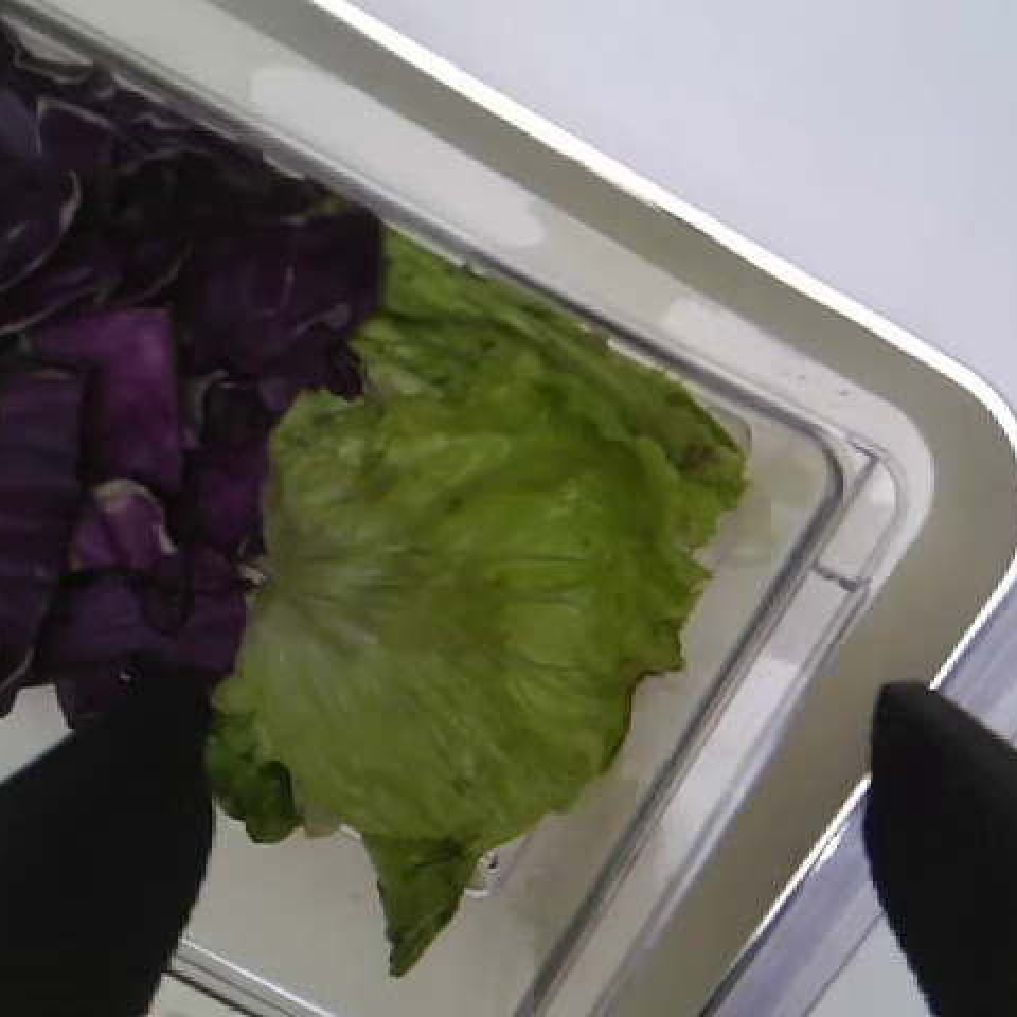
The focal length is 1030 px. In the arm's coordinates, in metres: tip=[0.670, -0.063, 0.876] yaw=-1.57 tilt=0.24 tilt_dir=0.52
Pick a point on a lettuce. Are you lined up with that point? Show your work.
Lettuce: pixel (473, 615)
Where the gripper would land: (580, 593)
Error right in the image ≈ -0.018 m
Error up in the image ≈ -0.003 m
Image right, in the arm's axes = (cos(yaw), sin(yaw)) = (cos(-1.57), sin(-1.57)) = (0.001, -1.000)
Image up, in the arm's axes = (-sin(yaw), cos(yaw)) = (1.000, 0.001)
Move = error right * image right + error up * image up = -0.018 * (0.001, -1.000) + (-0.003) * (1.000, 0.001) = (-0.003, 0.018) m
Goal = tip + move = (0.670, -0.063) + (-0.003, 0.018) = (0.667, -0.045) m
Distance to move = sqrt((-0.003)^2 + 0.018^2) = 0.018 m
Lined up (within 0.02 m)? 0.018 < 0.02, so yes
